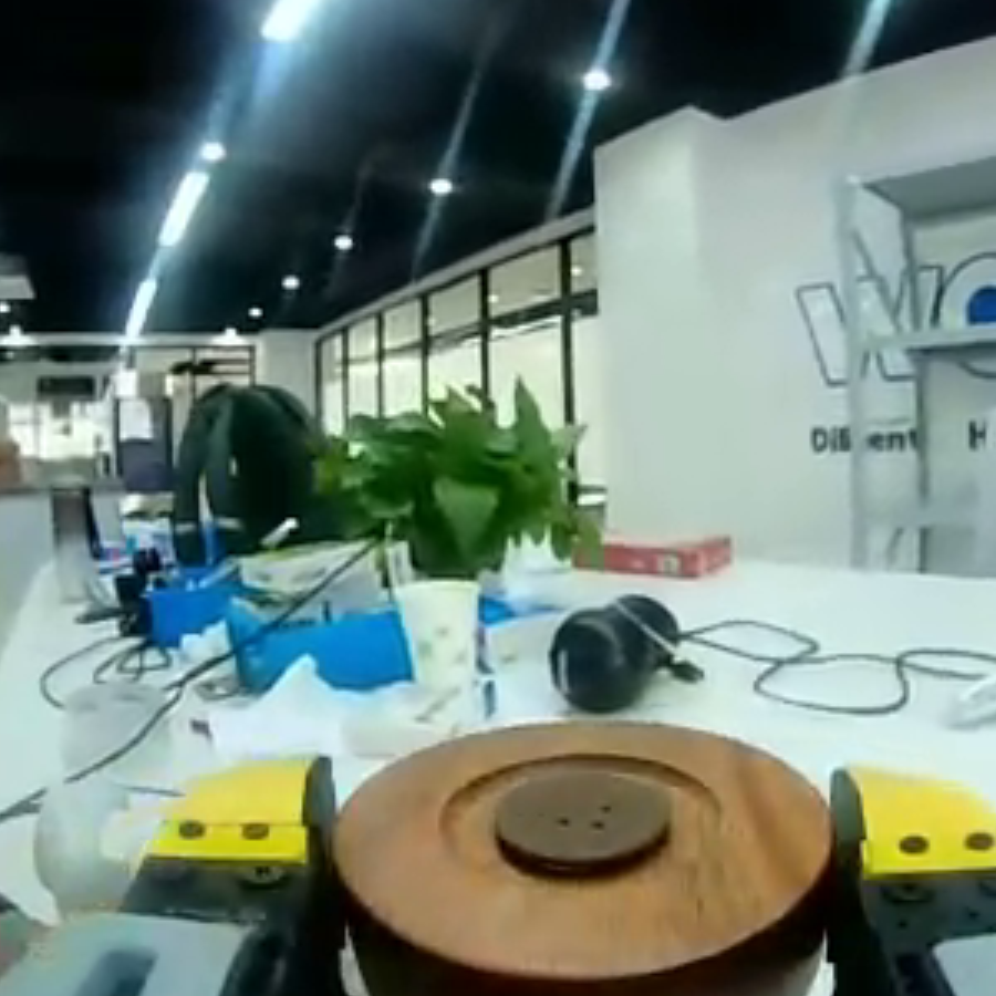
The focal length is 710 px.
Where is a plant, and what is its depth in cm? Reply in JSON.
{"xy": [456, 483], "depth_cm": 76.0}
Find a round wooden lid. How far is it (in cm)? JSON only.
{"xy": [582, 898], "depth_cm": 7.0}
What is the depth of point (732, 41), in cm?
276.6
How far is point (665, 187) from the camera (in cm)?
316.9
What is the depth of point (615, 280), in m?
3.451
